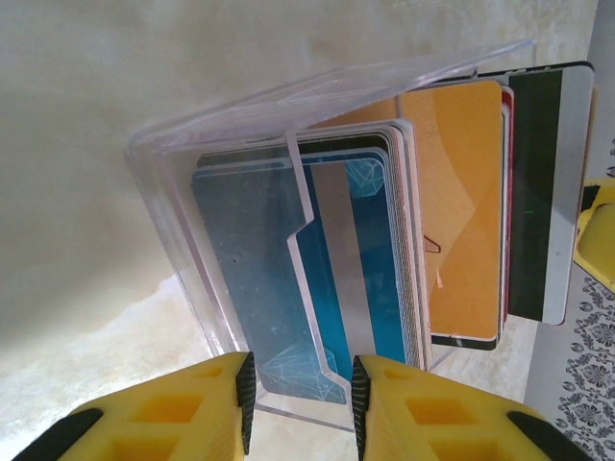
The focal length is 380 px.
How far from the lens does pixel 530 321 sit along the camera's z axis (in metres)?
0.47

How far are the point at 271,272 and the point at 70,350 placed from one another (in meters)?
0.06

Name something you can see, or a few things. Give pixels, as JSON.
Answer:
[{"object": "clear case", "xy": [168, 202]}]

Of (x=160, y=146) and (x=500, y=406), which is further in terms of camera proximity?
(x=160, y=146)

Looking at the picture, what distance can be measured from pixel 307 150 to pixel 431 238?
0.165ft

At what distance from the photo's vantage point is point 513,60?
10.90 inches

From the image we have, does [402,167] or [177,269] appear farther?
[177,269]

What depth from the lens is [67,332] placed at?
0.10 meters

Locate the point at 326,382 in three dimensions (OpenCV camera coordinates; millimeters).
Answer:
(8, 48, 121)

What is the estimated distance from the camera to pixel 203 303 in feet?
0.41

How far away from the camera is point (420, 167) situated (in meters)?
0.11

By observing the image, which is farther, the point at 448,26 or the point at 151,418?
the point at 448,26

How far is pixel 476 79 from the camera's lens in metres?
0.10

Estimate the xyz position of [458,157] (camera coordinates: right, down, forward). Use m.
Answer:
(0.043, -0.021, 0.103)

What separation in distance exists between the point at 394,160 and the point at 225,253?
0.179ft

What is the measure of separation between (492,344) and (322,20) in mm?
133

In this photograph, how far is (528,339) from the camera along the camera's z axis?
0.48 meters

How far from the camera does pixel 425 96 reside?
0.10 m
